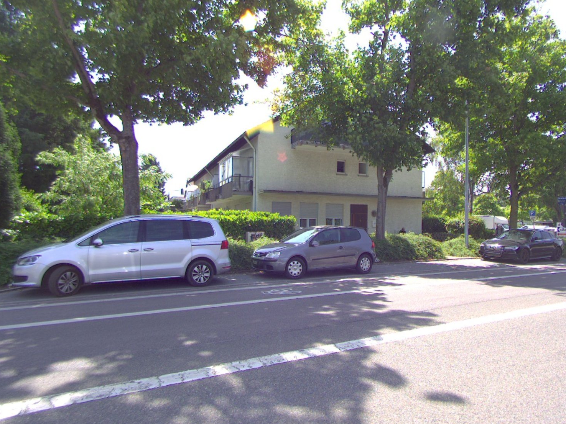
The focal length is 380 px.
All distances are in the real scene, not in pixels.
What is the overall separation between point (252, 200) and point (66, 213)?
35.0 ft

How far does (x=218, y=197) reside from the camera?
28125 mm

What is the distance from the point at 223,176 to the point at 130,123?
14.9 metres

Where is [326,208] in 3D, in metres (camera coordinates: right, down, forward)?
(2.75, -0.19, 23.98)

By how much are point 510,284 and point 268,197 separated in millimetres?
15322

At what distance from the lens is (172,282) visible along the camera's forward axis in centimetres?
942

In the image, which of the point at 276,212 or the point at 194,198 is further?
the point at 194,198

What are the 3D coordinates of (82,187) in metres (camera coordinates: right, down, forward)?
(-8.17, -0.97, 15.61)

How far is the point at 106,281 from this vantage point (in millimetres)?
9393

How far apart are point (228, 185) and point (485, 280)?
16099 millimetres

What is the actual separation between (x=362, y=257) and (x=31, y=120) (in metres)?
22.6

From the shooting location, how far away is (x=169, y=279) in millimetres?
9925

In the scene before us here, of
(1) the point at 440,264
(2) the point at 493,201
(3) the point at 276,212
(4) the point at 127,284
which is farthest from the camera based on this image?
(2) the point at 493,201

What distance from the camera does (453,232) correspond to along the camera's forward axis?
77.6 feet

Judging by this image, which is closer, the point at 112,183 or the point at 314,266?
the point at 314,266

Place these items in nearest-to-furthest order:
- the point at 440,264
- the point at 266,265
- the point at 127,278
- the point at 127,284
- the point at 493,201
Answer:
the point at 127,278, the point at 127,284, the point at 266,265, the point at 440,264, the point at 493,201

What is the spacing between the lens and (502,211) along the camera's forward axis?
5905 centimetres

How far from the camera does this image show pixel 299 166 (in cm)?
2329

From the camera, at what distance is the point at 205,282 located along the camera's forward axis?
9526 millimetres

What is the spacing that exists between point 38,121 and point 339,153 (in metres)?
19.3

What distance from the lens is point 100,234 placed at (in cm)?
853

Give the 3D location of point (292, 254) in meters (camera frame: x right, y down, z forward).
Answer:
(0.27, 1.17, 10.87)

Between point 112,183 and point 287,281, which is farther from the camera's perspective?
point 112,183
